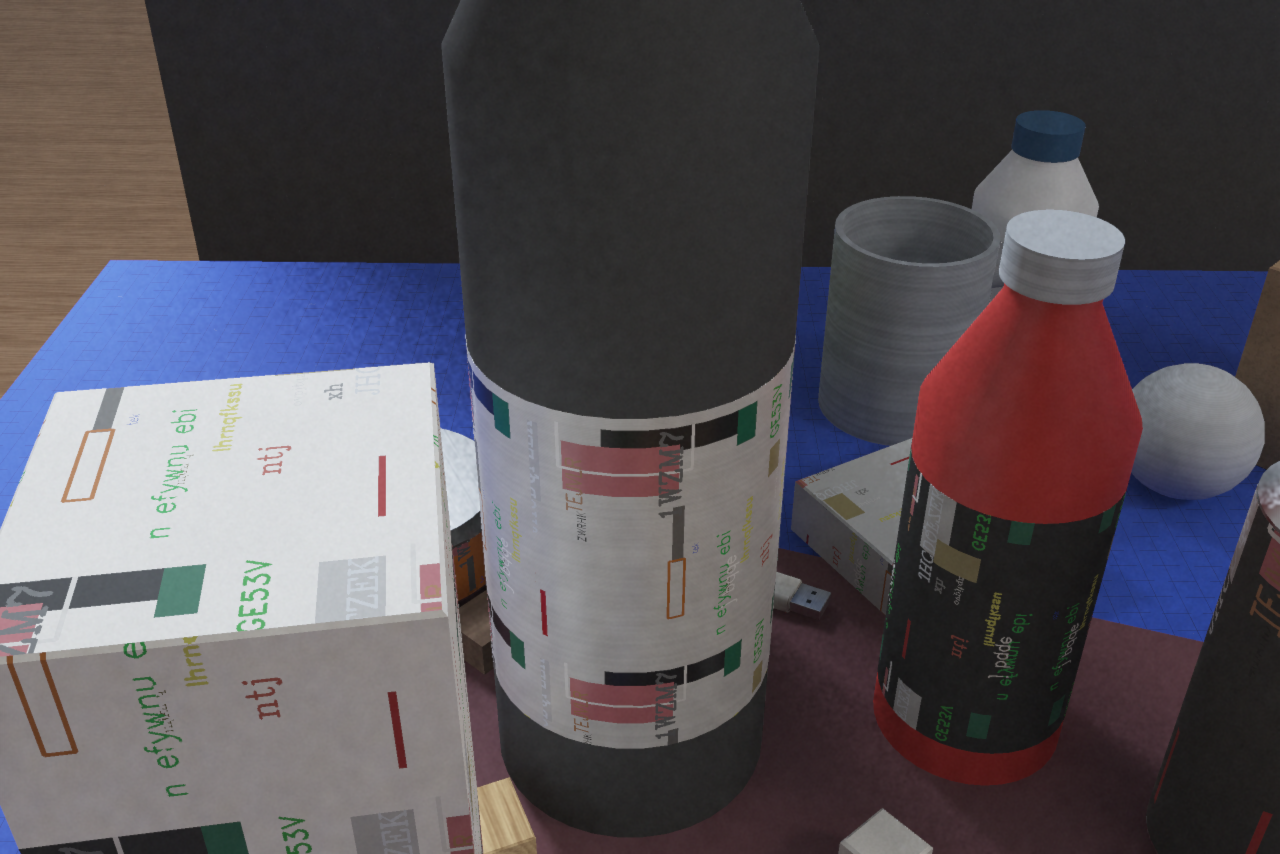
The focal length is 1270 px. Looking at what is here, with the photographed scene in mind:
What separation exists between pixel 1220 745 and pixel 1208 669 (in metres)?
0.021

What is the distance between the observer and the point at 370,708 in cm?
20.1

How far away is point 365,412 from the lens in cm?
23.8

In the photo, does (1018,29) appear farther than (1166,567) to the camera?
Yes

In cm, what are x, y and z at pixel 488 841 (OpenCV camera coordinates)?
(-4.3, 11.8, 36.2)

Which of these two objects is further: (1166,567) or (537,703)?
(1166,567)

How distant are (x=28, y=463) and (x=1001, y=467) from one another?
0.237 metres

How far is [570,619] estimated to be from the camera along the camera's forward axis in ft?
1.135

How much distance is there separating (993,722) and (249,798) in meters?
0.256

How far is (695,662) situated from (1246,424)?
0.912 ft

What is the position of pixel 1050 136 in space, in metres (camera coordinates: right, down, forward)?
(0.180, -0.127, 0.558)

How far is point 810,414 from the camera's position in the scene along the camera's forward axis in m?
0.592

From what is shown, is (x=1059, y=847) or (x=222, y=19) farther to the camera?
(x=222, y=19)

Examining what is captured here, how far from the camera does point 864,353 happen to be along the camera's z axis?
1.812 feet

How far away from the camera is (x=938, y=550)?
371mm

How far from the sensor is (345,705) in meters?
0.200

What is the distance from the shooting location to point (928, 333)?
538 mm
